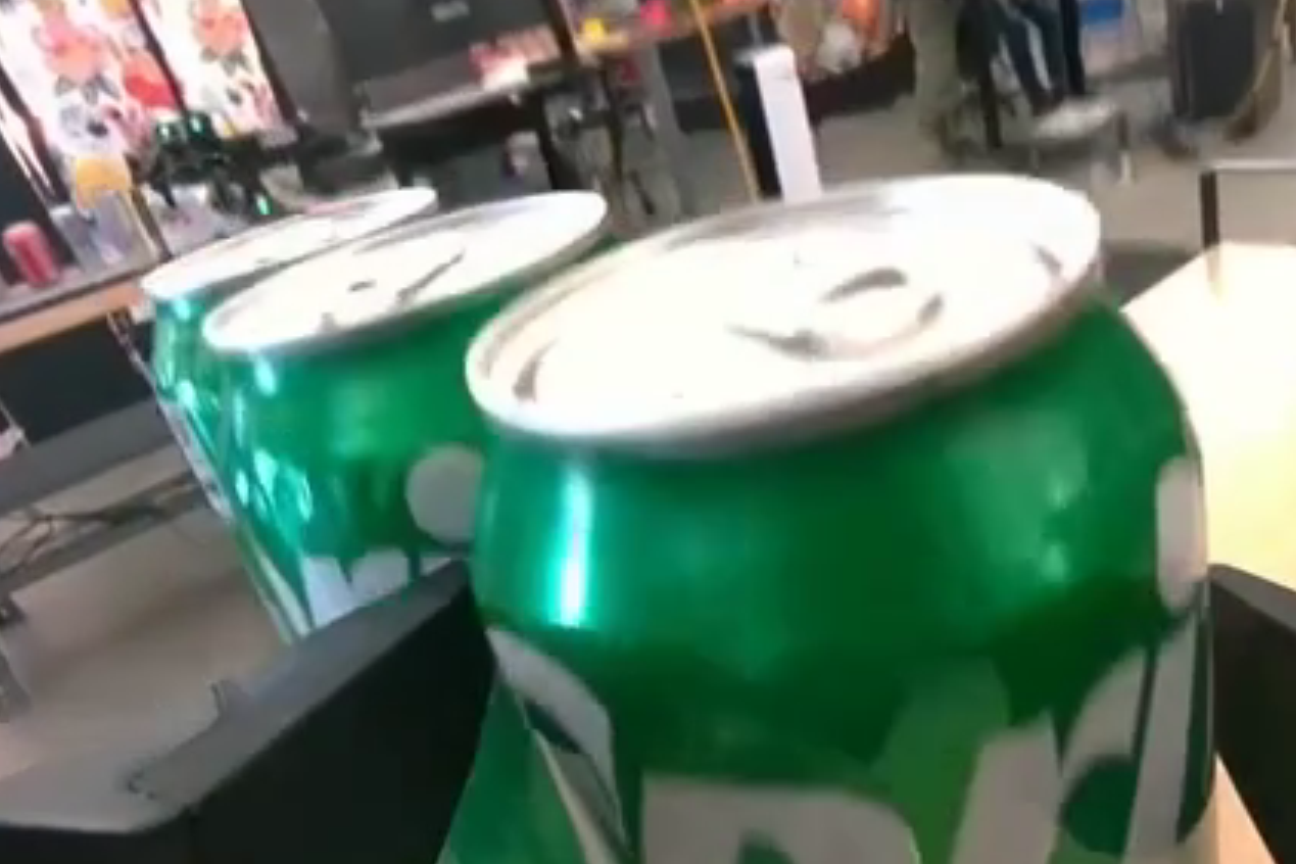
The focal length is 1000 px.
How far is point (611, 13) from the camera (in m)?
4.218
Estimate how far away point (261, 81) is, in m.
3.906
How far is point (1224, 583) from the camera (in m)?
0.099
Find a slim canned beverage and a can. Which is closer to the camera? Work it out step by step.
Slim canned beverage: at (844, 546), depth: about 7.2 cm
Can: at (225, 268), depth: about 16.7 cm
Depths: 7.2 < 16.7
Closer to the camera: slim canned beverage
